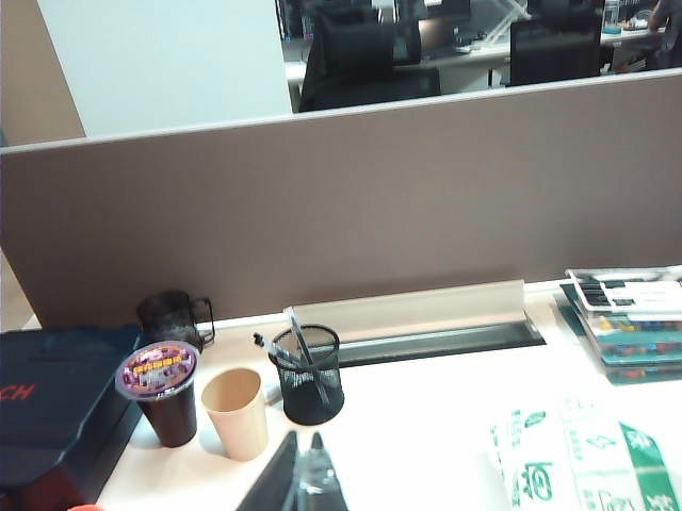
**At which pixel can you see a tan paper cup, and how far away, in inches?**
(236, 413), 21.0 inches

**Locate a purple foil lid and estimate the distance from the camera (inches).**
(162, 392), 21.6 inches

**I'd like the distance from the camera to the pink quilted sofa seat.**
I can't find the pink quilted sofa seat in this picture.

